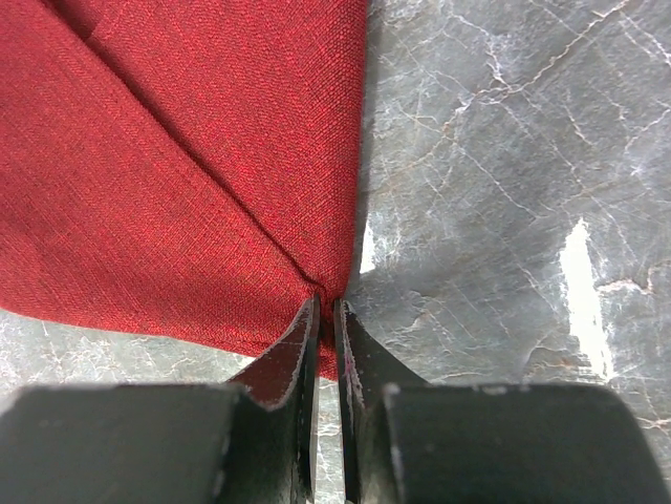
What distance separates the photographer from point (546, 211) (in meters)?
0.120

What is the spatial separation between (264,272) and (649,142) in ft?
0.409

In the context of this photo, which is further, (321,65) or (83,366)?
(83,366)

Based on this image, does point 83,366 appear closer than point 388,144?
No

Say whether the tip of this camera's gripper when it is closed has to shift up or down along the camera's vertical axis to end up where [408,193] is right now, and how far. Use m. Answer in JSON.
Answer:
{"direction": "up", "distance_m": 0.040}

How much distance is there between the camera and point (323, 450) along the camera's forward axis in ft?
0.552

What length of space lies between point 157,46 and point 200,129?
1.44 inches

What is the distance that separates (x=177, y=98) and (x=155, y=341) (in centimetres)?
11.3

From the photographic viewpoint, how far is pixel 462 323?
0.136 meters

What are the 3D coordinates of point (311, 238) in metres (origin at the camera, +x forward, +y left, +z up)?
(0.144, 0.008, 0.005)

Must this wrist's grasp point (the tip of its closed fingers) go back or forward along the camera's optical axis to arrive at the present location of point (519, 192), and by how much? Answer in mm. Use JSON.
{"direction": "back", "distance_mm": 27}

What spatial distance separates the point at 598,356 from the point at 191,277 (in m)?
0.146

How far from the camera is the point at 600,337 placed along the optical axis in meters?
0.120

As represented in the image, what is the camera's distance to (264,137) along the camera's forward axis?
0.145 m

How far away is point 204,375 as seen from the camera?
0.188 metres

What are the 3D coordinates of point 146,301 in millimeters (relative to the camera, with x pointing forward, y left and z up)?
(176, 81, -21)

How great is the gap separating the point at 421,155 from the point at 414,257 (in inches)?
1.32

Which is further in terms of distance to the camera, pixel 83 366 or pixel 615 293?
pixel 83 366

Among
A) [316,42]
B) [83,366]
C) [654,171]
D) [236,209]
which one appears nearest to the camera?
[654,171]

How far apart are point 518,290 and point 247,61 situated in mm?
117

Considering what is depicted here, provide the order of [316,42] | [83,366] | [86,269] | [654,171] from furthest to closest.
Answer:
[83,366]
[86,269]
[316,42]
[654,171]

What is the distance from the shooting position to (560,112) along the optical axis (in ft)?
0.373

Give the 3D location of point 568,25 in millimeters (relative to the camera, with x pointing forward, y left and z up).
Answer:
(109, -64, 61)

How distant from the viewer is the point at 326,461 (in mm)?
168

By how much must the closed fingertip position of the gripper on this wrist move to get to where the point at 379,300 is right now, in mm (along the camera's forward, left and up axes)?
(-3, -18, 4)

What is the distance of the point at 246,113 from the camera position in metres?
0.146

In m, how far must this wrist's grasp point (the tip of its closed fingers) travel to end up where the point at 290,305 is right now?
0.015
